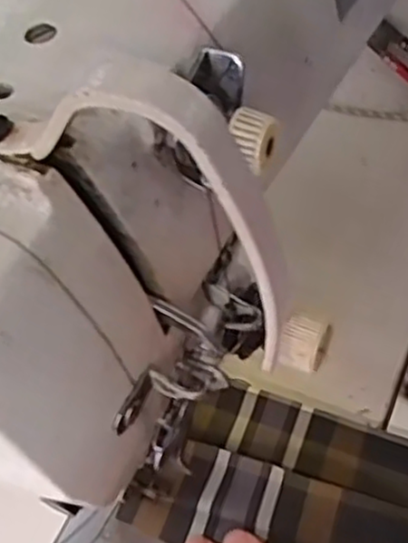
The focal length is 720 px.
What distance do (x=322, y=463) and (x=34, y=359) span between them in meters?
0.206

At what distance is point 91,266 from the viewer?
0.163 meters

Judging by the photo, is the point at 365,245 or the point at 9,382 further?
the point at 365,245

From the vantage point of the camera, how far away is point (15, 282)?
147 mm

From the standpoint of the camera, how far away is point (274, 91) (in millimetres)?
203

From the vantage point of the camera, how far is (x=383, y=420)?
33.6cm

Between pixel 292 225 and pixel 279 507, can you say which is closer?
pixel 279 507

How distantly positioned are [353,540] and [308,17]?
0.703ft

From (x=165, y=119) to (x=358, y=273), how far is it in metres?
0.282

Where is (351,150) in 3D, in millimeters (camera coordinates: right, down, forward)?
(90, -74, 430)

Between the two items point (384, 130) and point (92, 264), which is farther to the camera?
point (384, 130)

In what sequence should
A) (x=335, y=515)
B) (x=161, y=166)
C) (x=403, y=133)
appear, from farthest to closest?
(x=403, y=133)
(x=335, y=515)
(x=161, y=166)

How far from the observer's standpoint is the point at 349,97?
44.5cm

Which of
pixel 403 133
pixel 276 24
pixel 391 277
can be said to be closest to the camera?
pixel 276 24

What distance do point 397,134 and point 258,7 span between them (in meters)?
0.267

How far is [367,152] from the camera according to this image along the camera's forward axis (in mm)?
431

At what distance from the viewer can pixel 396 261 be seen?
38.9 cm

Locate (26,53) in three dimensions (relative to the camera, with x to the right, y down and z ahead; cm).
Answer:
(-4.1, -5.1, 17.0)

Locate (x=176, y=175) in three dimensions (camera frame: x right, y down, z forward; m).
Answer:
(-0.007, -0.024, 0.176)

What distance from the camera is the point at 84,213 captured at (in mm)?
159

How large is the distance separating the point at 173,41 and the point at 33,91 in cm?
3.6

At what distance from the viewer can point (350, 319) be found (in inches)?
14.65

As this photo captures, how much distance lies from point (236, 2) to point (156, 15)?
24 mm
